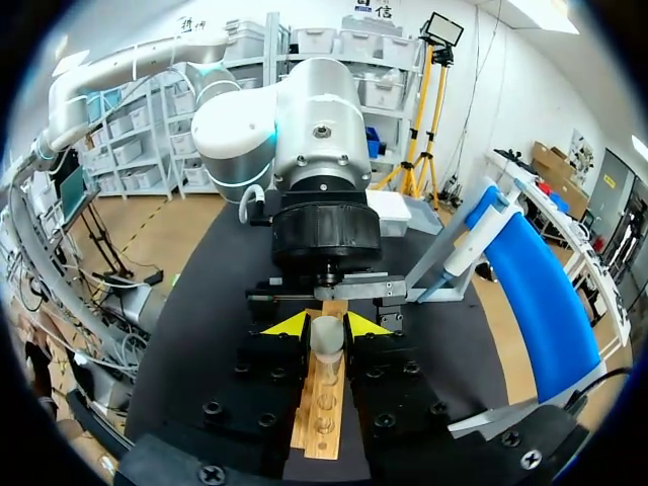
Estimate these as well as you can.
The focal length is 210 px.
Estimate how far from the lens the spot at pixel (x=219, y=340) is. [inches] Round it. 12 inches
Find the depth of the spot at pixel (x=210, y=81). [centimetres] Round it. 30 centimetres
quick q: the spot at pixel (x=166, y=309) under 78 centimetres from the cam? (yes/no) yes
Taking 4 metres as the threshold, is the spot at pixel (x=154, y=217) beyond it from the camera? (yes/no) no
